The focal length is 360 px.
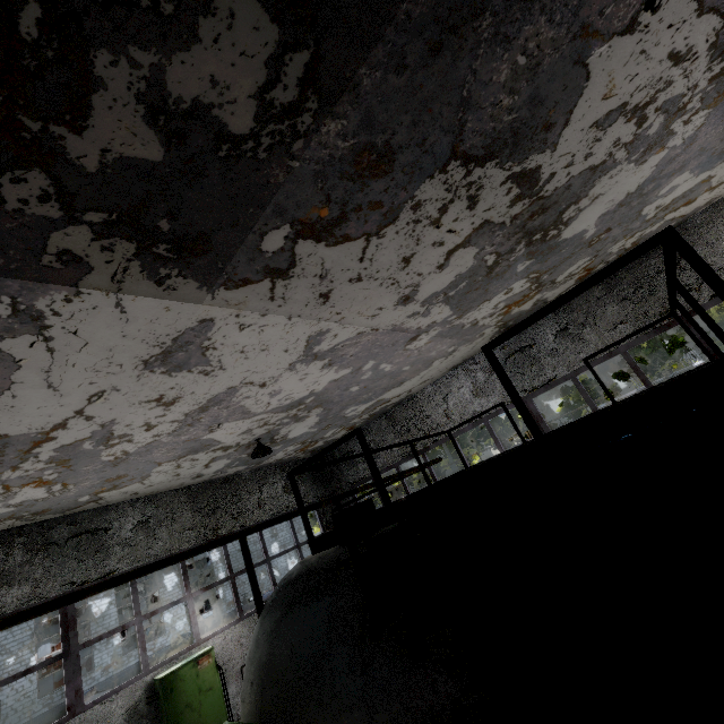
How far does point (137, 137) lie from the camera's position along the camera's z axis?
254 centimetres

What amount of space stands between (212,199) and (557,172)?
14.3ft

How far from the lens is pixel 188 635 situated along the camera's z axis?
26.0 meters

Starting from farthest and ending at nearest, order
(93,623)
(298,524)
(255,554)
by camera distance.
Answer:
(298,524) → (255,554) → (93,623)

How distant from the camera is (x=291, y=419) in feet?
32.1

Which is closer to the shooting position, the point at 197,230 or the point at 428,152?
the point at 197,230

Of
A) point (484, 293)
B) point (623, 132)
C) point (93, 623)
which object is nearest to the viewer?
point (623, 132)

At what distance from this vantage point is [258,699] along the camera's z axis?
446cm

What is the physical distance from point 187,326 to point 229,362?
130 centimetres

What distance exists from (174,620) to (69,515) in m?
26.1

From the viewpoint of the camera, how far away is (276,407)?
8.55 m

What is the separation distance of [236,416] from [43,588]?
6226mm

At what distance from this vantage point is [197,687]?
29.5 ft

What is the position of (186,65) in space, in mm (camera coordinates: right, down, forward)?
(-1114, -1881, 2293)

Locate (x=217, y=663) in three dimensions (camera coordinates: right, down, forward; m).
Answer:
(-3.94, 8.24, 9.89)

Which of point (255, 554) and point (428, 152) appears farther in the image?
point (255, 554)

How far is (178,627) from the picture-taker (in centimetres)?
2841

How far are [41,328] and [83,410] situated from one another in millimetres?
2133

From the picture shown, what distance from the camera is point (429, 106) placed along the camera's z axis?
3.21 m

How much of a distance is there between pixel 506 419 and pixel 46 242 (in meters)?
53.8

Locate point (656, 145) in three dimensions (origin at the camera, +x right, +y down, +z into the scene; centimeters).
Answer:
(418, -307, 514)

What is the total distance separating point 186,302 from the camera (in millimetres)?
4195

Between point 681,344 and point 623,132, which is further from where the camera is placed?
point 681,344
